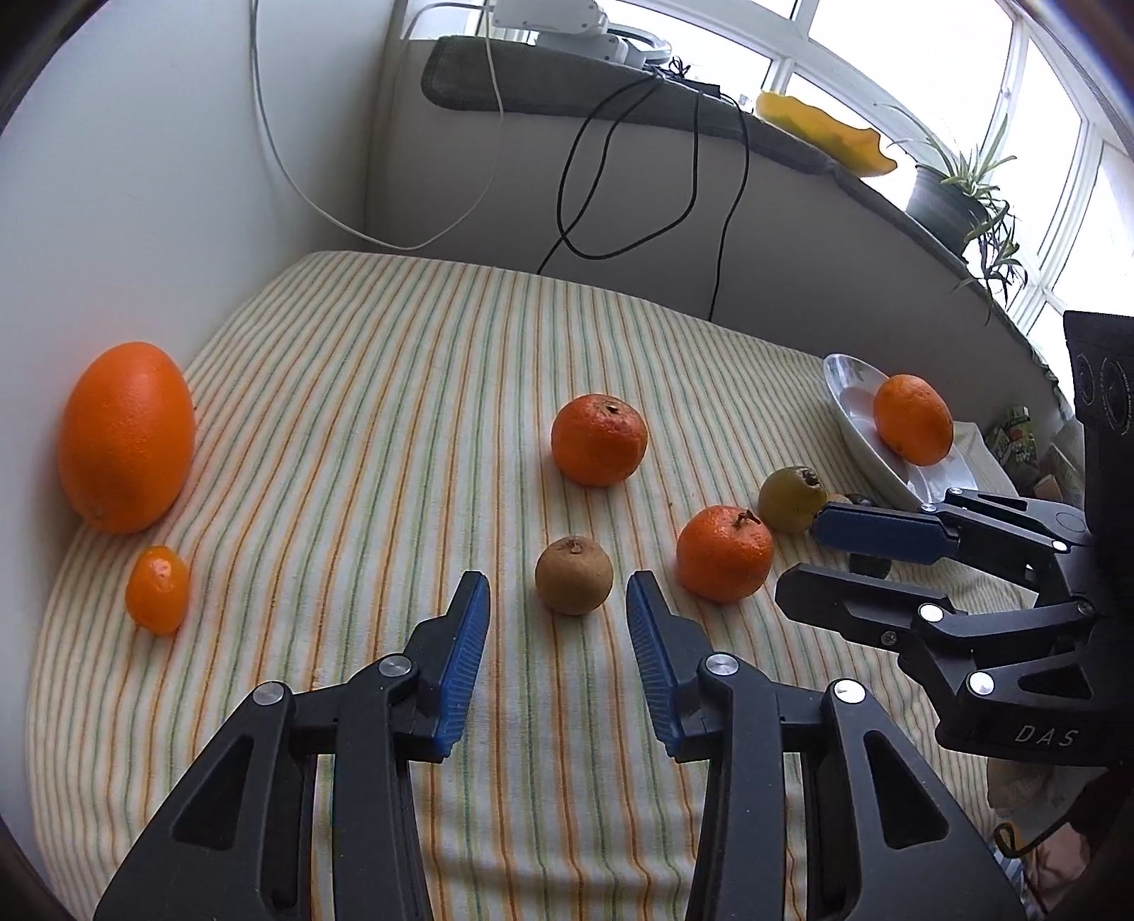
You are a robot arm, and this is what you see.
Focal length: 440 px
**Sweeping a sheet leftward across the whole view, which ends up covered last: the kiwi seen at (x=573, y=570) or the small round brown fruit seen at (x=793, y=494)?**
the kiwi

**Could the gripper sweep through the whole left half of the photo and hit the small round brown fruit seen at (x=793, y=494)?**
no

